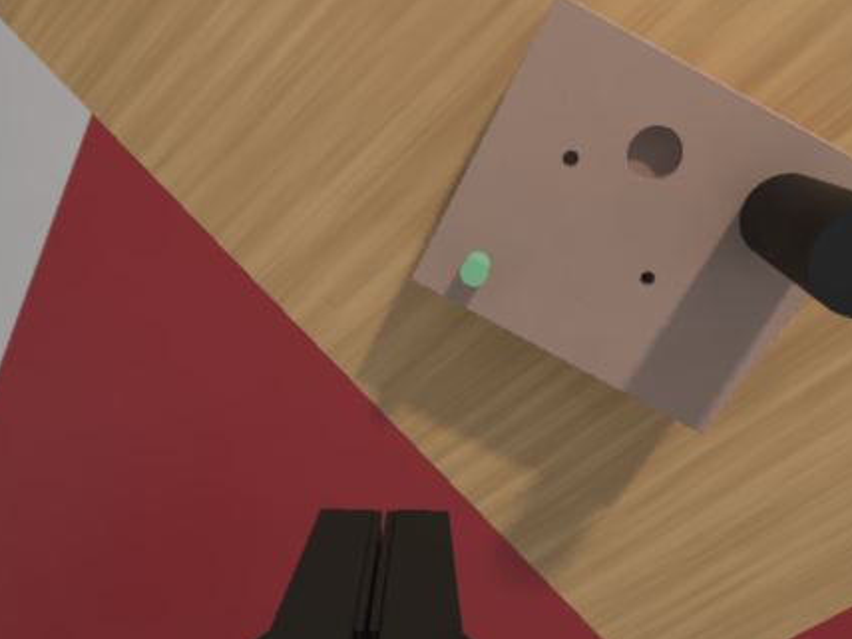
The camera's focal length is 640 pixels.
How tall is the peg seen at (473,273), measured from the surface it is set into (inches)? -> Approx. 0.4 inches.
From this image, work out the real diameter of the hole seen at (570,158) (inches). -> Approx. 0.2 inches.
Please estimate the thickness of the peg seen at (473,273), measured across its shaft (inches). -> Approx. 0.3 inches.
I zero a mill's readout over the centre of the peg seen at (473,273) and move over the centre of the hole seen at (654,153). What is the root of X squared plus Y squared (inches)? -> Approx. 2.4 inches.
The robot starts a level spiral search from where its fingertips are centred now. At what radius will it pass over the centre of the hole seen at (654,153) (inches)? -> Approx. 3.1 inches.
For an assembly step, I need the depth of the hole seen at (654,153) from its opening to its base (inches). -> Approx. 0.3 inches.
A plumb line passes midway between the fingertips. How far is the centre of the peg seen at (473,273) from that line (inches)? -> Approx. 0.9 inches.
